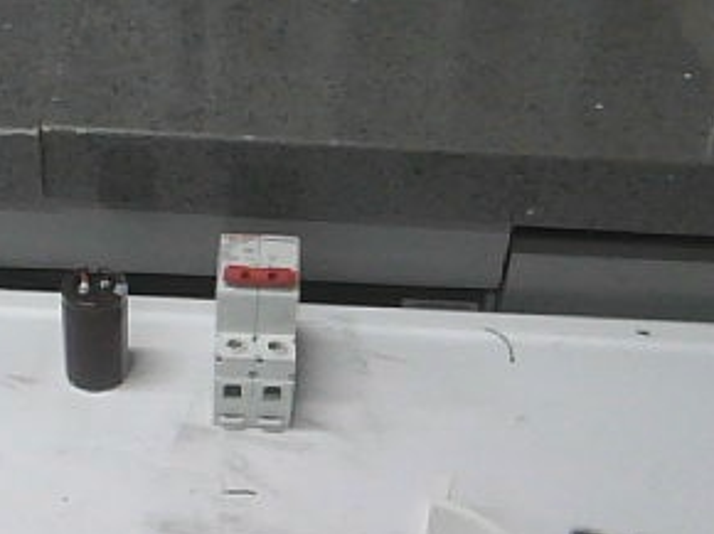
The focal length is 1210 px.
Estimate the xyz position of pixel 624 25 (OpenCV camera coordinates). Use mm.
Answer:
(141, -128, 683)

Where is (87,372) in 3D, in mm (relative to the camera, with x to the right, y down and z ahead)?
(-122, 48, 538)

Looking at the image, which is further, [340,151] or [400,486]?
[340,151]

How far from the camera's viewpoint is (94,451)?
0.513 m

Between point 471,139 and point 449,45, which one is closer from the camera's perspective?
point 471,139

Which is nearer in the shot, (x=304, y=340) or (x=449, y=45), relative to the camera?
(x=304, y=340)

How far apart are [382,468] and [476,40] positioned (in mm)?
249

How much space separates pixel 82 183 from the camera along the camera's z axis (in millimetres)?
562

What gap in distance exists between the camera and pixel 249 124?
0.563 meters

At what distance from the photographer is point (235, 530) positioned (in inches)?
19.13

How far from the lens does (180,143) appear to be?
21.72 inches

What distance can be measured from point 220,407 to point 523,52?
0.253 meters

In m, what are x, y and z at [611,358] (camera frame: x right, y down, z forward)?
(0.121, 0.044, 0.601)

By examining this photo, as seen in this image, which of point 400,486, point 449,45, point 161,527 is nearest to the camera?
point 161,527

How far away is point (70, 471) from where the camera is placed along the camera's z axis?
502 mm

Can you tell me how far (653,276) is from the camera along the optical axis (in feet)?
2.033

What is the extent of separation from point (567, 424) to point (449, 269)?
0.100m

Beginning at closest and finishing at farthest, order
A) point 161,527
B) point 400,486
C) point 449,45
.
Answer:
point 161,527 → point 400,486 → point 449,45

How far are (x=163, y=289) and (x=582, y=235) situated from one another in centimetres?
20.8

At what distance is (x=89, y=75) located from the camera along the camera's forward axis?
1.942ft

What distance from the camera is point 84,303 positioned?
0.518m

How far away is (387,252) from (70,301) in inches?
6.54

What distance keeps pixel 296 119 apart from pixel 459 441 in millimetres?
166
